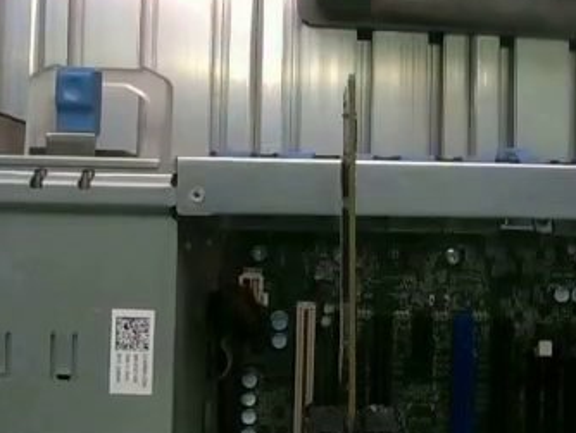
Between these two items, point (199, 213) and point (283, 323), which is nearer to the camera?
point (199, 213)

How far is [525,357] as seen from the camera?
13.76 inches

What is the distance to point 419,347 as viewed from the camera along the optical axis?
1.154 ft

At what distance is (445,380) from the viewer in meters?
0.35

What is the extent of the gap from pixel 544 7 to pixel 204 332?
0.25 meters

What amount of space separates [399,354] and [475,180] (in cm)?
17.1

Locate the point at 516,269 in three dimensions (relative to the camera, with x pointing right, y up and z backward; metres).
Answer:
(0.120, -0.028, -0.353)

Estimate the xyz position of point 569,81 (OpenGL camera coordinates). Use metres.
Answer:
(0.157, 0.075, -0.371)

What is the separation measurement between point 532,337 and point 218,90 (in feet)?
0.70

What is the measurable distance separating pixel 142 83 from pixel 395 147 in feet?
0.56

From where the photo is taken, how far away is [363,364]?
1.154 feet

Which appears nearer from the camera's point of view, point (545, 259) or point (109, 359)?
point (109, 359)

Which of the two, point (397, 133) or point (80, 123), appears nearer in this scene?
point (80, 123)

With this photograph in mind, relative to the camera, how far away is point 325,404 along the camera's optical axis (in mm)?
348

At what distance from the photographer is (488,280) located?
352 mm

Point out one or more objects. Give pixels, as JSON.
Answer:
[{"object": "ram", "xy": [352, 233]}]

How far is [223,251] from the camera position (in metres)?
0.33

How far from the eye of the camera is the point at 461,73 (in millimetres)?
372
